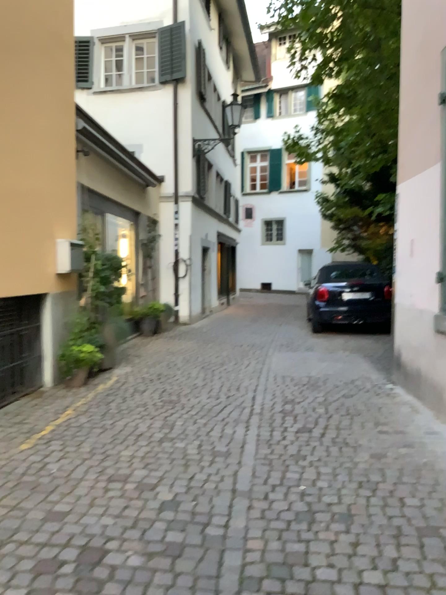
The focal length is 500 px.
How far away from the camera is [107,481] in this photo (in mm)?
2936

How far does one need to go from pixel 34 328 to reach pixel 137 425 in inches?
61.8

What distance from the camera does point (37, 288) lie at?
15.4ft

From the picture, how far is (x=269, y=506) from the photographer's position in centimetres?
265

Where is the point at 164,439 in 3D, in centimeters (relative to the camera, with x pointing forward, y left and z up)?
(365, 42, -109)

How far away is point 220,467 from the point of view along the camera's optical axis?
10.4 ft

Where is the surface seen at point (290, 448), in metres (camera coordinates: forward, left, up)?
(3.50, -0.48, -1.11)

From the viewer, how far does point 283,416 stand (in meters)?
4.24

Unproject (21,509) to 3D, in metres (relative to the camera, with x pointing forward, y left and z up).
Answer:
(2.59, 1.05, -1.14)

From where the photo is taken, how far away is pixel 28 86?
14.6ft

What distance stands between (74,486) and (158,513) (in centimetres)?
60

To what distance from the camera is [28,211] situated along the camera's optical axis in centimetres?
450

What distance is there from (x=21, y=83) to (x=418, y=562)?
4509 millimetres

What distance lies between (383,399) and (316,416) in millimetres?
822

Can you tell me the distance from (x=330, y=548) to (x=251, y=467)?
972 mm

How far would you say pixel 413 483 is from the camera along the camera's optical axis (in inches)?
115

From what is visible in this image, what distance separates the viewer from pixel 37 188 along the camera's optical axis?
15.3 ft
